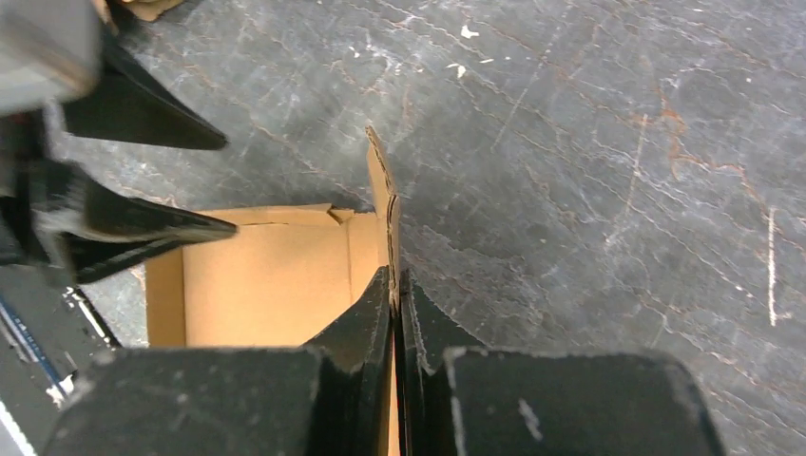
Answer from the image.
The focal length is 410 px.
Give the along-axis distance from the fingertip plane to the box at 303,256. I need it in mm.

I'd say 86 millimeters.

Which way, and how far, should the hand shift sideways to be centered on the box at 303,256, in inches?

Should be 2.6 inches left.

